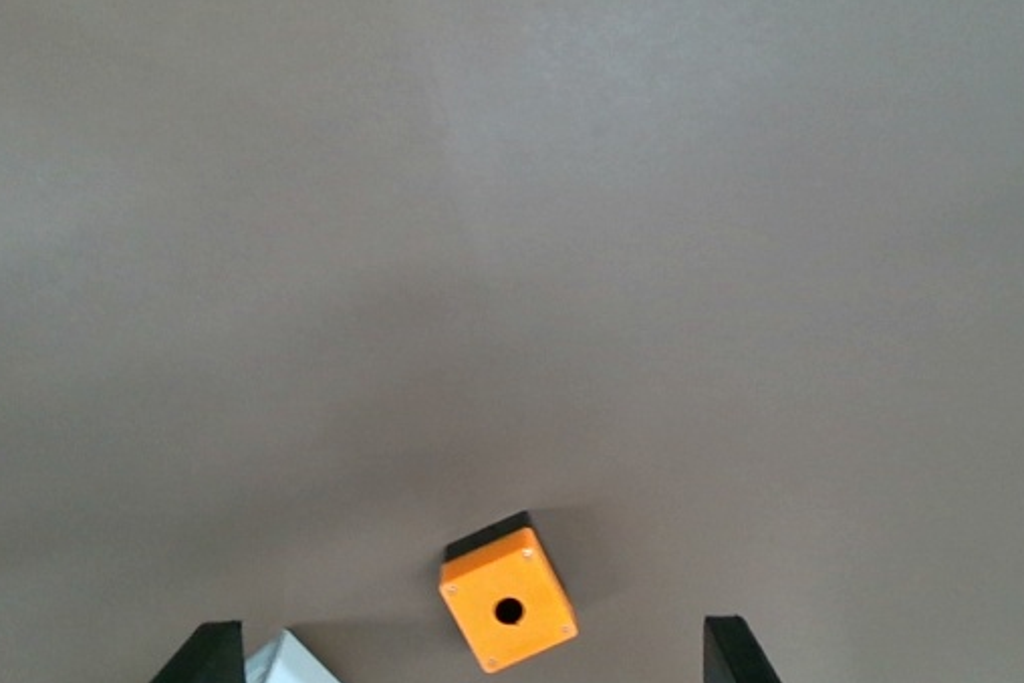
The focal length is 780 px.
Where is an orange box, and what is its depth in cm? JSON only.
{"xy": [502, 589], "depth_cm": 54.1}
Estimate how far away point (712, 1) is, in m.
0.524
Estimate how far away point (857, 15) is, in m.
0.529
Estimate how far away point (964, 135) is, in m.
0.549
